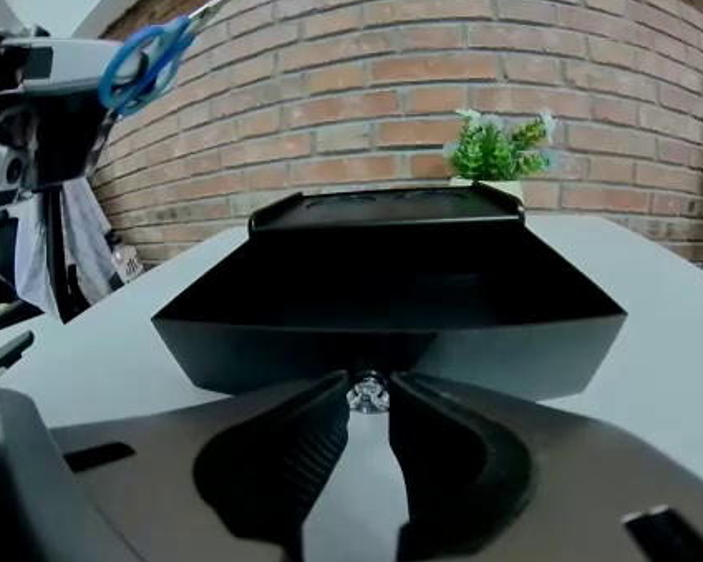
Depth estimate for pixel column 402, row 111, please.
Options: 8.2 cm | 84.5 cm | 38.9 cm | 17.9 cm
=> 38.9 cm
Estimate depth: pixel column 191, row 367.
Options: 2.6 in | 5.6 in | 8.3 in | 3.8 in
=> 5.6 in
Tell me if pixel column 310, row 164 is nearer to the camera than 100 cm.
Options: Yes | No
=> Yes
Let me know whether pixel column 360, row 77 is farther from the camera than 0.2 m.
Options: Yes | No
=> Yes
